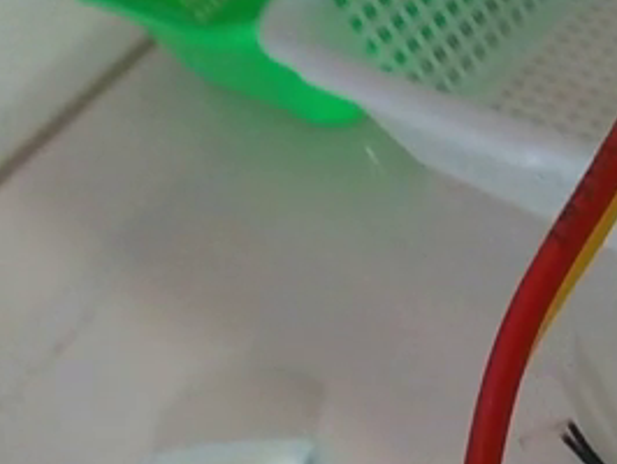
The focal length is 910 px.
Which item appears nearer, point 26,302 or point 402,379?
point 402,379

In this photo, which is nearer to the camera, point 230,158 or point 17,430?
point 17,430

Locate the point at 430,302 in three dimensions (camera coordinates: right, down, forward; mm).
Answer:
(57, 33, 425)

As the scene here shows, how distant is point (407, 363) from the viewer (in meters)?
0.406

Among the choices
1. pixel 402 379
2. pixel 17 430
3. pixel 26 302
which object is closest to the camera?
pixel 402 379

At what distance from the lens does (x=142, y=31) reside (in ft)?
2.620

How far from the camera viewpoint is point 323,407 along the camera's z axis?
41.3 centimetres

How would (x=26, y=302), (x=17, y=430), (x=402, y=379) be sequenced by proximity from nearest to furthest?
(x=402, y=379)
(x=17, y=430)
(x=26, y=302)

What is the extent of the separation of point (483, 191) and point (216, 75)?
236 mm

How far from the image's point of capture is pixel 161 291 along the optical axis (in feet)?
1.741

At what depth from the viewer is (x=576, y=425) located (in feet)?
1.120

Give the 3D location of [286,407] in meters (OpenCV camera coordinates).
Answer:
(-0.010, 0.081, 0.424)

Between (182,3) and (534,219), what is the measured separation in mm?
354

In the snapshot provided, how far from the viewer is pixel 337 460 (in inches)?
15.26

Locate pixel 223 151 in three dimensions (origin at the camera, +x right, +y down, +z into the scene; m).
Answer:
(-0.051, -0.048, 0.601)

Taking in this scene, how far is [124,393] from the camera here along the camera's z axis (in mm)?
485

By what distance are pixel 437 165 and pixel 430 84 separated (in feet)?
0.154

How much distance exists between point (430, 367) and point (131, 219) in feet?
0.869

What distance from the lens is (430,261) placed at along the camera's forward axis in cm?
44.4

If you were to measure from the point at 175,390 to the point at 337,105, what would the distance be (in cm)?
18.3

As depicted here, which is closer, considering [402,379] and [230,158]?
[402,379]

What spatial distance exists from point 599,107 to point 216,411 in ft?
0.791

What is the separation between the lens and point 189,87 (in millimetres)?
680
